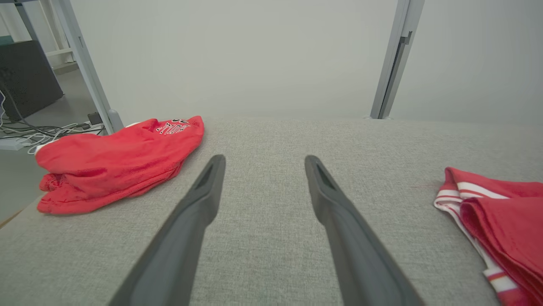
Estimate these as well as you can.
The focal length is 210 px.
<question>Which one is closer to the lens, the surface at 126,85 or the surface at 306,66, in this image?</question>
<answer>the surface at 306,66</answer>
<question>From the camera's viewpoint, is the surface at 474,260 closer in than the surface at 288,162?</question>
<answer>yep</answer>
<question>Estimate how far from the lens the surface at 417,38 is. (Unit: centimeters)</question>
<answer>56.3 cm</answer>
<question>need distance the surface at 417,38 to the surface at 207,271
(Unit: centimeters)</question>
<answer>73.2 cm</answer>
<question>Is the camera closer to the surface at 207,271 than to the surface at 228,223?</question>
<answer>yep</answer>
